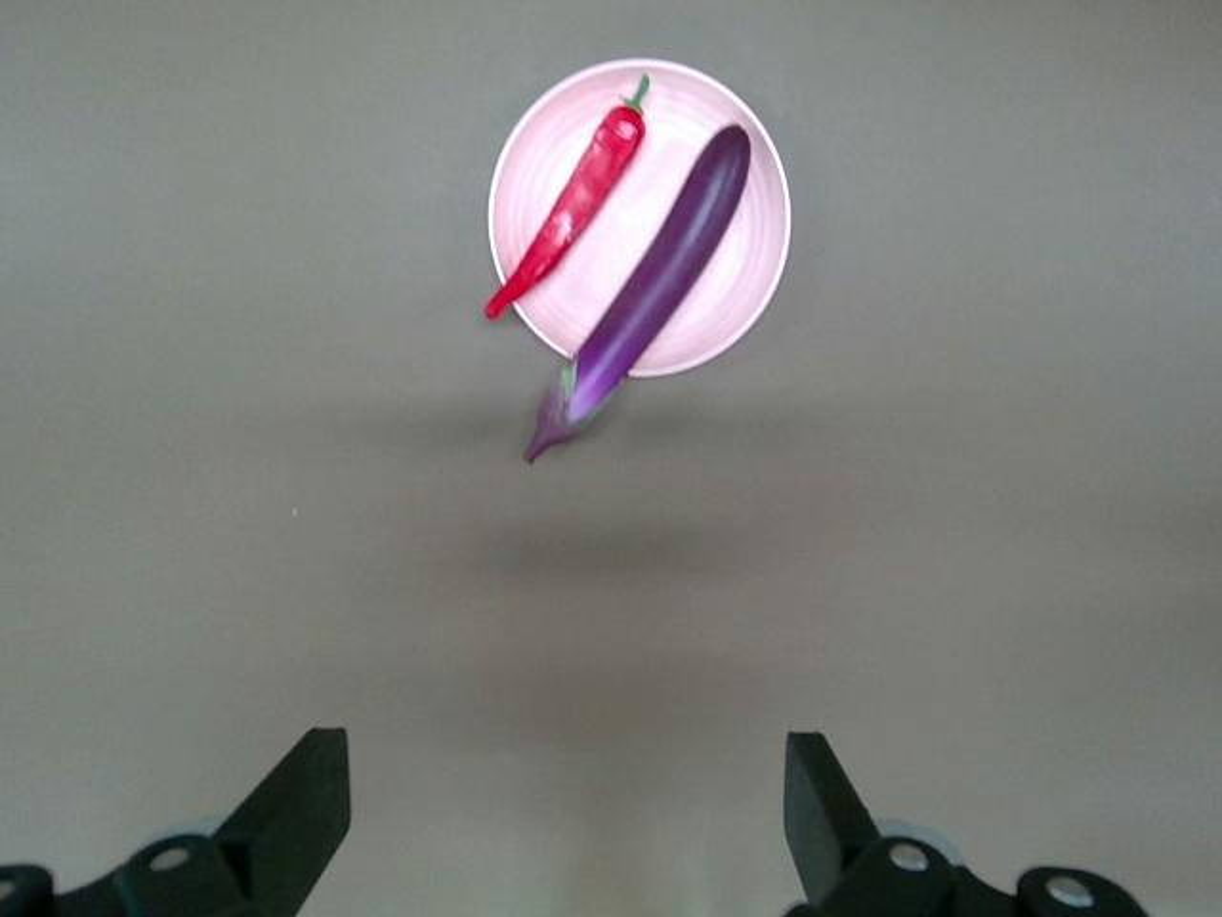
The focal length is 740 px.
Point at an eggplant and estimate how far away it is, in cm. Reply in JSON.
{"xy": [684, 243], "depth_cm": 47.0}
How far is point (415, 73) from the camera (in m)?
0.48
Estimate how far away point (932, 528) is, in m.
0.56
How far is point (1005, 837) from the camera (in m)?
0.63
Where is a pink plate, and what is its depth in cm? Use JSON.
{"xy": [690, 104], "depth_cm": 47.4}
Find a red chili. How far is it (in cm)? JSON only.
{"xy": [613, 148], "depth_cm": 47.2}
